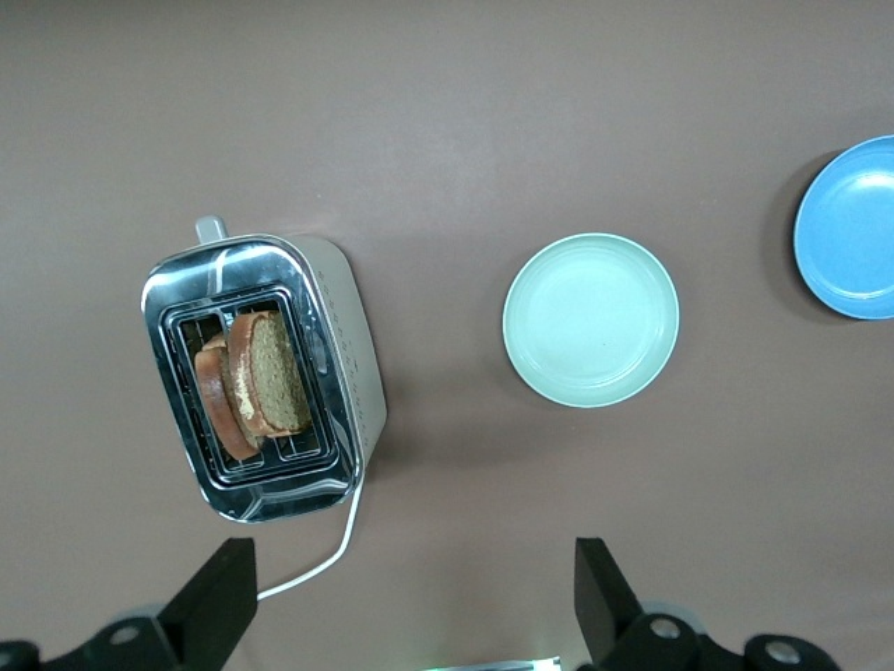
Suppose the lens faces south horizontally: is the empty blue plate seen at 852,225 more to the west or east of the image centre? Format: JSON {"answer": "west"}
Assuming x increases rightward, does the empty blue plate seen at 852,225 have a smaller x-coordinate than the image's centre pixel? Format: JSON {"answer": "no"}
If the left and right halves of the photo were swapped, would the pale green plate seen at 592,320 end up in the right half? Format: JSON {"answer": "no"}
